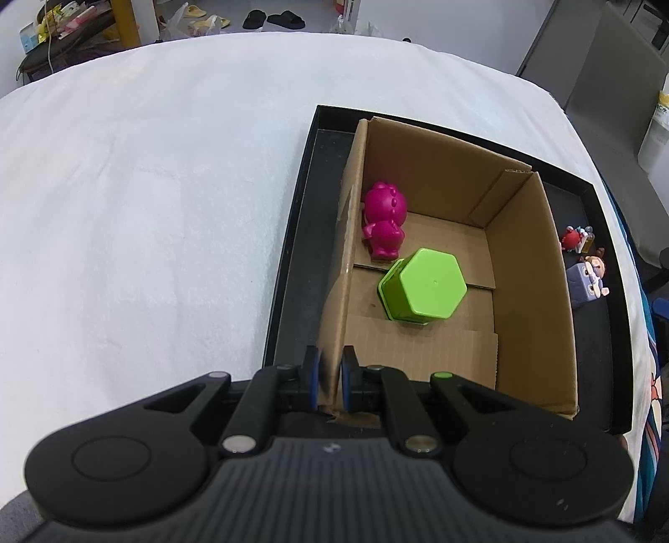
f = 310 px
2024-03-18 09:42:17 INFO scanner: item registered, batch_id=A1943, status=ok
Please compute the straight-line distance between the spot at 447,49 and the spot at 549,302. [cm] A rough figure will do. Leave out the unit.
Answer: 155
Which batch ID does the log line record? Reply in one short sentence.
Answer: The batch ID is A1943.
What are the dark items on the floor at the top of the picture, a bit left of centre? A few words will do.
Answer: A pair of dark shoes or slippers.
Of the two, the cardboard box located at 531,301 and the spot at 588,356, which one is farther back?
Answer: spot at 588,356
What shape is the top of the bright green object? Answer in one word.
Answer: Hexagon
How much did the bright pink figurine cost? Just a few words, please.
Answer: Can't tell from the photo.
